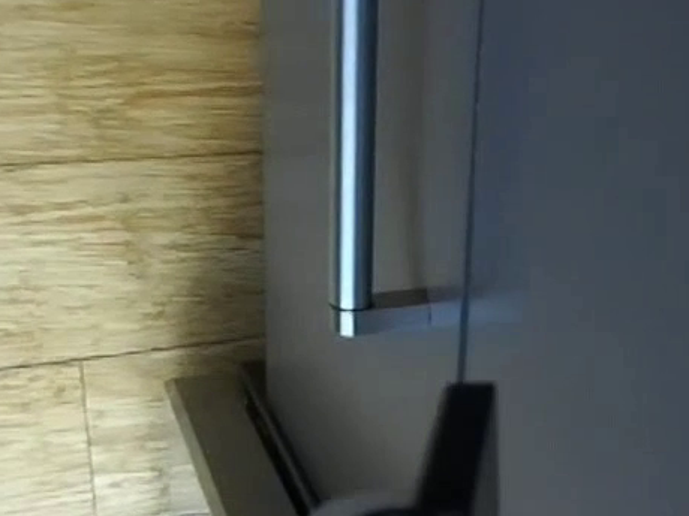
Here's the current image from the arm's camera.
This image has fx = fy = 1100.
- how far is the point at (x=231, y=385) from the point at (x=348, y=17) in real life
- The distance separating the point at (x=348, y=17) and the point at (x=231, y=385) is roughly 42.7 cm.
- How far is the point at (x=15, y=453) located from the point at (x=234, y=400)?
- The point at (x=15, y=453) and the point at (x=234, y=400) are 16.2 cm apart.
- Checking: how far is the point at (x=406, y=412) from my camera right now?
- The point at (x=406, y=412) is at a depth of 46.8 cm.
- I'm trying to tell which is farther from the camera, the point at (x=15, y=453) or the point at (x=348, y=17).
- In terms of distance to the camera, between the point at (x=15, y=453) and the point at (x=348, y=17) the larger belongs to the point at (x=15, y=453).
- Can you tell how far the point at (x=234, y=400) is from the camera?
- The photo places the point at (x=234, y=400) at a depth of 74.6 cm.
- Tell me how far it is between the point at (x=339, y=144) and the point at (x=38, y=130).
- The point at (x=38, y=130) lies at a distance from the point at (x=339, y=144) of about 38.3 cm.
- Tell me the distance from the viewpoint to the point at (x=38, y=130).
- From the viewpoint of this photo, the point at (x=38, y=130) is 73.3 cm away.
